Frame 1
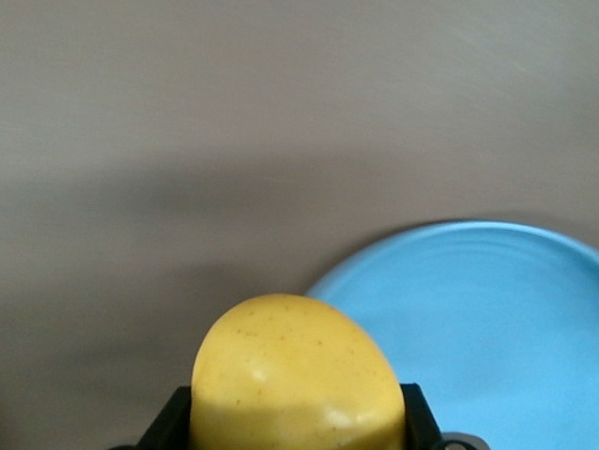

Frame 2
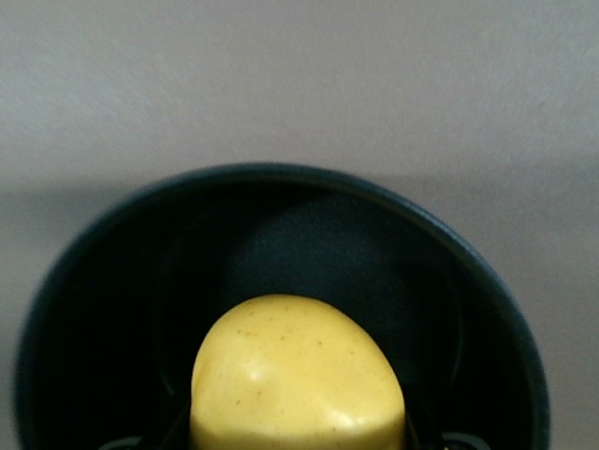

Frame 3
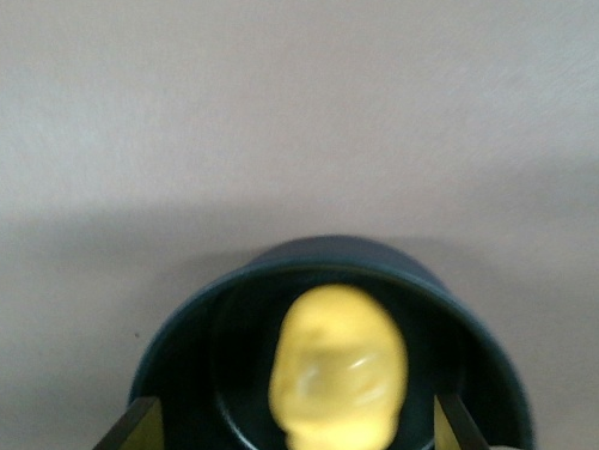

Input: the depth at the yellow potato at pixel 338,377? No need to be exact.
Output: The depth is 9 inches.
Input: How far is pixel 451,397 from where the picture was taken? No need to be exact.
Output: That's 5 inches.
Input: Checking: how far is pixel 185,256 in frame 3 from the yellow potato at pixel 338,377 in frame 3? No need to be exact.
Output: Approximately 5 inches.
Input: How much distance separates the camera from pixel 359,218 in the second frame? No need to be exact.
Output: 8 inches or so.
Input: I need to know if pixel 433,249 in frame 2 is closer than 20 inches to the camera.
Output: Yes
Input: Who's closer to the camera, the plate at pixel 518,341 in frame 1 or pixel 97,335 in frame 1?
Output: Going with the plate at pixel 518,341 in frame 1.
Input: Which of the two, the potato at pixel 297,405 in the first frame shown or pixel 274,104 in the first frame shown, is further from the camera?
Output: Farther: pixel 274,104 in the first frame shown
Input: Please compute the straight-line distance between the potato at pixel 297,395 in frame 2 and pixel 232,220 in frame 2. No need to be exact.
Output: About 4 inches.
